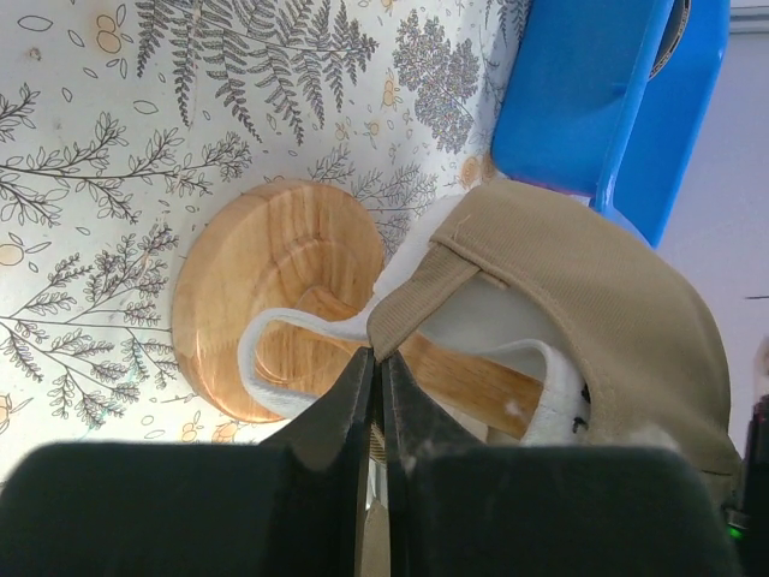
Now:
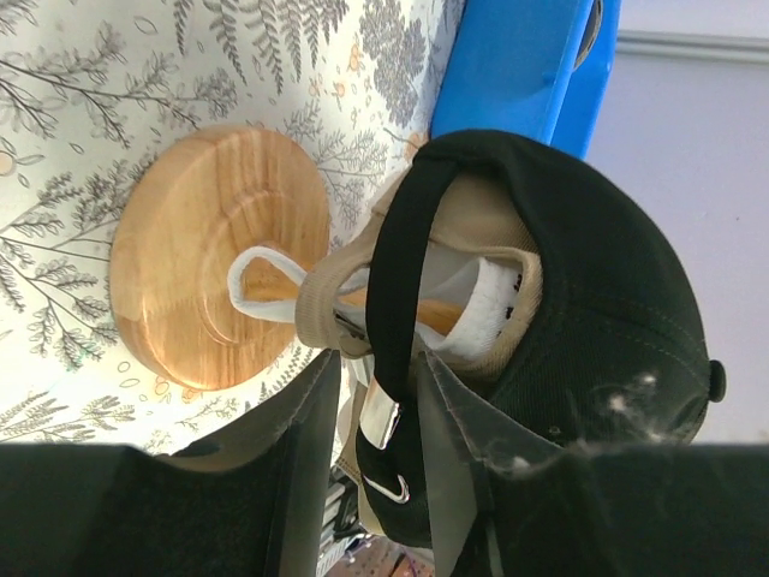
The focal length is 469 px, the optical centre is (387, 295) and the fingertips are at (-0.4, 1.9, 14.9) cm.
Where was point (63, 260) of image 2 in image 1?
[77, 331]
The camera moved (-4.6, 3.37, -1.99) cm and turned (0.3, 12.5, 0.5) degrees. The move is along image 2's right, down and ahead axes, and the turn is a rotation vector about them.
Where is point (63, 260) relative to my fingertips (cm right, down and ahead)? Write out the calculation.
Match in image 1: (77, 331)
Lens distortion: small
With the camera's turn undone = (77, 331) rotated by (-0.3, -12.5, -0.5) degrees = (-98, 345)
Parallax in x = -98 - 63 = -161 px
Pixels from centre = -98 - 387 = -485 px
Depth = (focal length * move right - pixels from centre * move ahead) / parallax = (469 * (-4.6) - (-485) * (-1.99)) / (-161) = (-2157.4 - 965.15) / (-161) = -3122.55 / (-161) = 19.4 cm
Right of the camera: about -13.6 cm
Down from the camera: about -1.5 cm
From the fingertips = (right, down, depth) - fingertips = (-13.6, -1.5, 19.4) - (-0.4, 1.9, 14.9) = (-13.2, -3.4, 4.5) cm
Between the fingers? no
